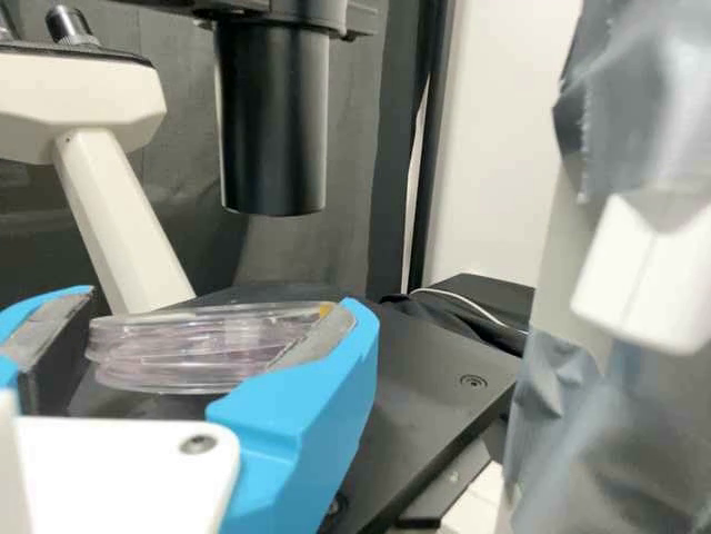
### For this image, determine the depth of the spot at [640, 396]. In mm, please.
~105 millimeters.

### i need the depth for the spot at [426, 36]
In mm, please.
~877 millimeters.

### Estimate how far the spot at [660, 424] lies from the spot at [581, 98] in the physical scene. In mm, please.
~69 millimeters.

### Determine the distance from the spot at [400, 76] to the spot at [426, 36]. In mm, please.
~81 millimeters.

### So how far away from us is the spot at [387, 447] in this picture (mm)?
~187 millimeters.

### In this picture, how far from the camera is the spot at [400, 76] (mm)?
~880 millimeters.

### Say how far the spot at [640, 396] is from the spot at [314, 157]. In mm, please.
~134 millimeters.

